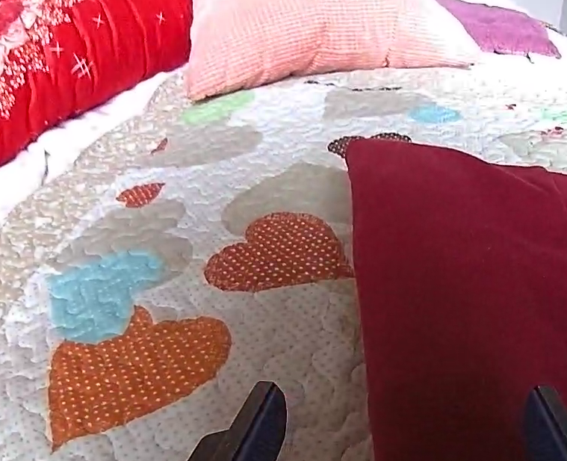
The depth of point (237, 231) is 34 centimeters.
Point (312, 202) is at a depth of 36 centimeters.
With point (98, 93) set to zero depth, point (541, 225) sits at -42 centimeters.
